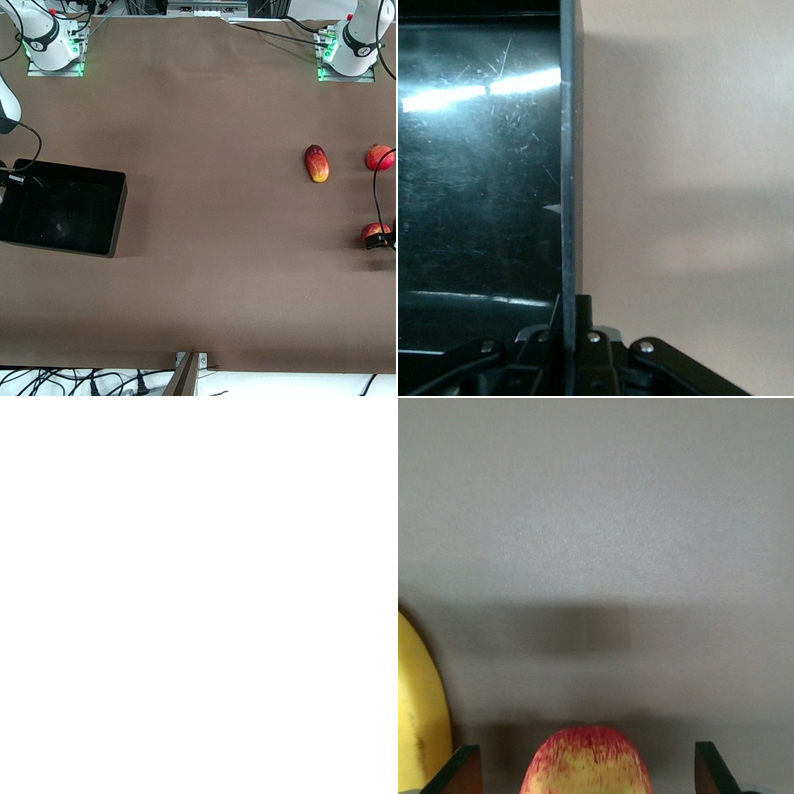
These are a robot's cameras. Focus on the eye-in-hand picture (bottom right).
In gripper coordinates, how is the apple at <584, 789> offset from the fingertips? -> The apple at <584, 789> is 2 mm to the left, 13 mm down and 9 mm back.
